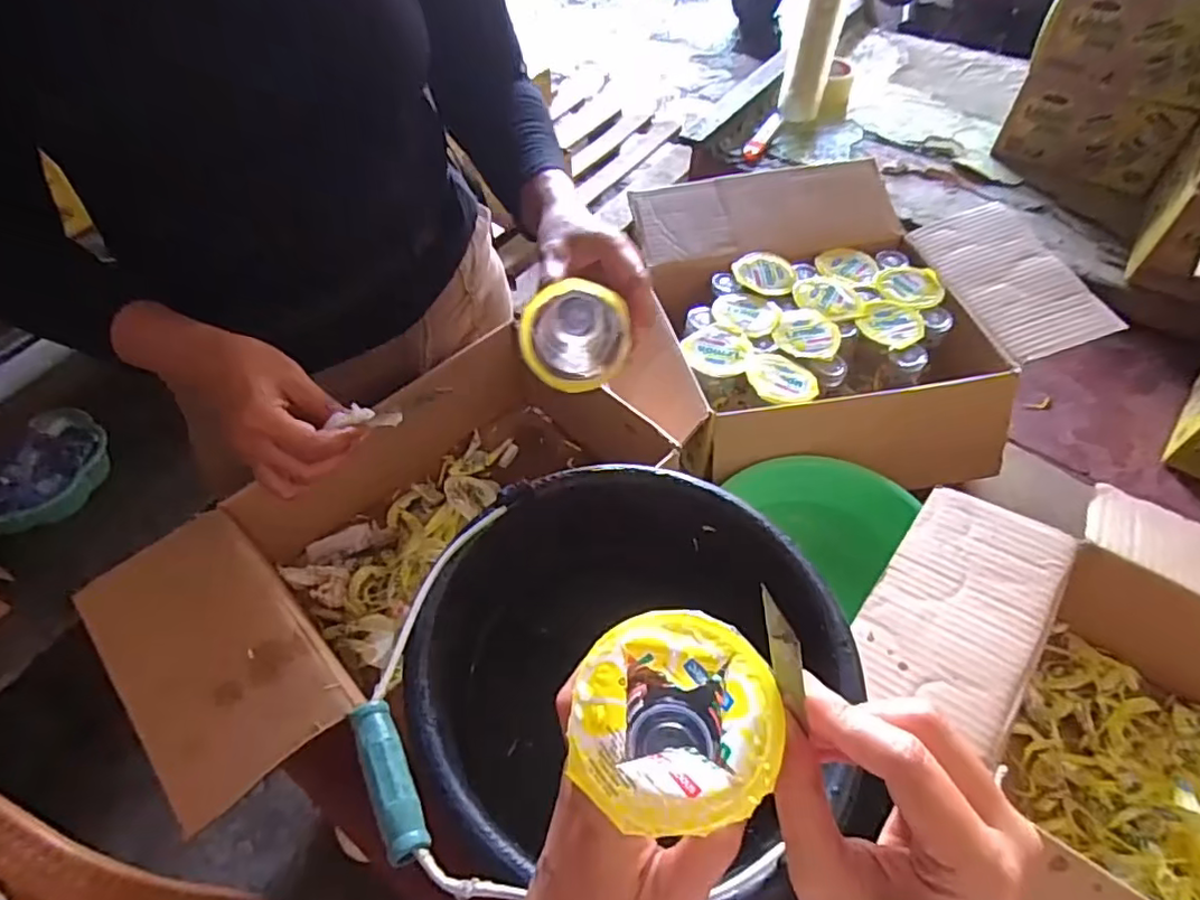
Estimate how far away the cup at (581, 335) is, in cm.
50.4
